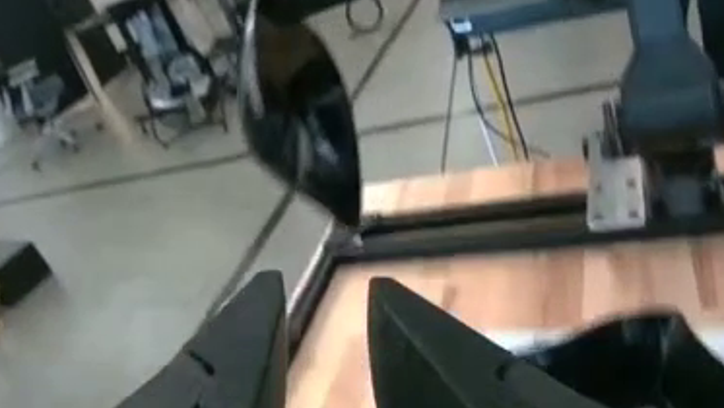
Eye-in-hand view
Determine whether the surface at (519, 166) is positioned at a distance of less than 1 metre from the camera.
yes
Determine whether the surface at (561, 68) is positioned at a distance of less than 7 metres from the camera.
yes
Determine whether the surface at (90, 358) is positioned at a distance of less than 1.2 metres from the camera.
no
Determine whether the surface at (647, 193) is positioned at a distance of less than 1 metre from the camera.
yes
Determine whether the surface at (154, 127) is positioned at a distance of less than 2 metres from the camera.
no
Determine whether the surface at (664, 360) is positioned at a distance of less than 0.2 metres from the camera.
no
